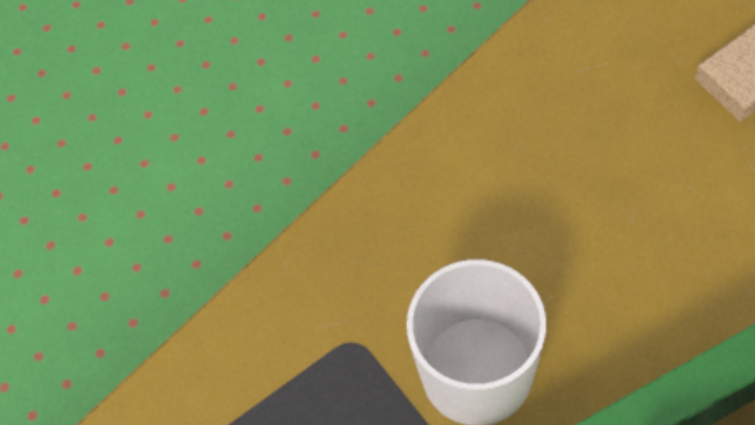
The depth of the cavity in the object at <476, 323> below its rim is 0.05 m.
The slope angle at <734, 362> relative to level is 0 degrees.
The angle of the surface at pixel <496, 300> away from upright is 3 degrees.
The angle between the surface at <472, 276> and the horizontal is 88 degrees.
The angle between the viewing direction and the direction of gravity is 27 degrees.
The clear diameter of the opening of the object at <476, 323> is 0.04 m.
